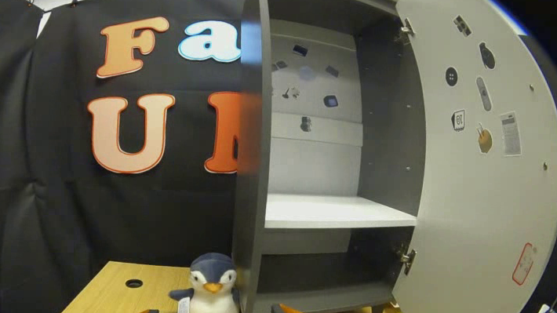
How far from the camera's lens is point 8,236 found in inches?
16.23

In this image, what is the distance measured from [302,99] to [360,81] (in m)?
0.233

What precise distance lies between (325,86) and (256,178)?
490mm

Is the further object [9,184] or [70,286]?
[70,286]

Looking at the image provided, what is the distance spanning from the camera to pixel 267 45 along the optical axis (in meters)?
0.384

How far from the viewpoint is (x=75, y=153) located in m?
0.697

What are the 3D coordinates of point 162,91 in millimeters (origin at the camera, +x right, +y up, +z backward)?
(-383, 275, -789)

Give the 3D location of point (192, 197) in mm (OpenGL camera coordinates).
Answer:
(-284, -152, -786)

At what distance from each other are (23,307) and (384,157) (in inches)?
51.66

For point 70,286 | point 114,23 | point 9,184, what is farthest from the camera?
point 114,23

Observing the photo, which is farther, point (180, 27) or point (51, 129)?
point (180, 27)

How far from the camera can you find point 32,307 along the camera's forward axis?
0.394 m

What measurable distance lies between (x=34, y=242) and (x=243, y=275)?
792 millimetres

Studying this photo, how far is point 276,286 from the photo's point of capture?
1.554 feet

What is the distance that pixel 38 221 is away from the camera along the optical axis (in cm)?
56.0

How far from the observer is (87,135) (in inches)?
27.96

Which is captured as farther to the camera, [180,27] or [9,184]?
[180,27]

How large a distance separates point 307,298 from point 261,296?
0.098 meters

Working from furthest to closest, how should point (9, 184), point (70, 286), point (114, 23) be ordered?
1. point (114, 23)
2. point (70, 286)
3. point (9, 184)

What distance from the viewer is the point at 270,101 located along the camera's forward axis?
38.2 cm

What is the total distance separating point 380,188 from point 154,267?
78.9 centimetres

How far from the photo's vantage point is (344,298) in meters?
0.438

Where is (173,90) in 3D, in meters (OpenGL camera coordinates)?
(-0.346, 0.275, -0.800)
